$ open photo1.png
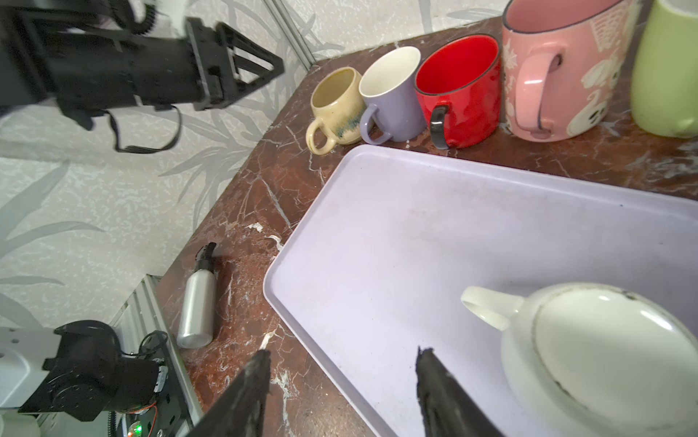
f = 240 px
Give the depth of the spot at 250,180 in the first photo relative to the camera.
57.8 cm
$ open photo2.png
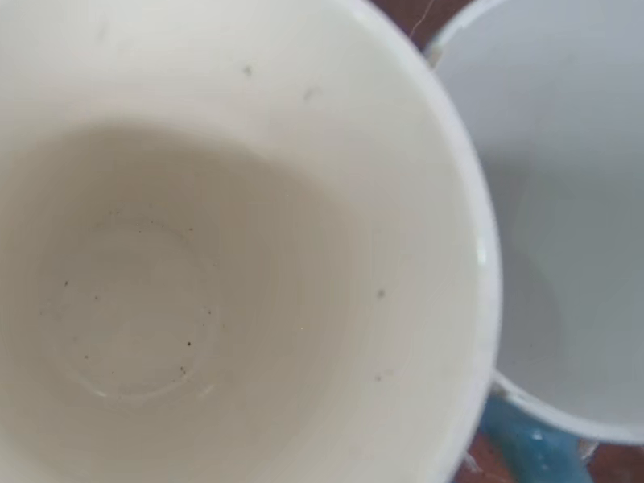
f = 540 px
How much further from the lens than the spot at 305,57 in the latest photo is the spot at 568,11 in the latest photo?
4.2 cm
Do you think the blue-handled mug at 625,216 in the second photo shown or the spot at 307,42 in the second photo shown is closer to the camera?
The spot at 307,42 in the second photo shown
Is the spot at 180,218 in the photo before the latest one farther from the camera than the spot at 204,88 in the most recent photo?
Yep
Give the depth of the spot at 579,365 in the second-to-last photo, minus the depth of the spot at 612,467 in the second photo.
-13.3 cm
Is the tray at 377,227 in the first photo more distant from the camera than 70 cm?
Nope
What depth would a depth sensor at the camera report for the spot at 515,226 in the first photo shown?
23.9 cm
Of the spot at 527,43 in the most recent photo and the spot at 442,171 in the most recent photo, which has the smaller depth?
The spot at 442,171 in the most recent photo
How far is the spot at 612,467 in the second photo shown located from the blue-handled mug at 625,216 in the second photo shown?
12.4 cm
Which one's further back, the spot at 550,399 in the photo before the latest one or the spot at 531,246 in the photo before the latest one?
The spot at 531,246 in the photo before the latest one
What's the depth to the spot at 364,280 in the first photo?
29.6 cm
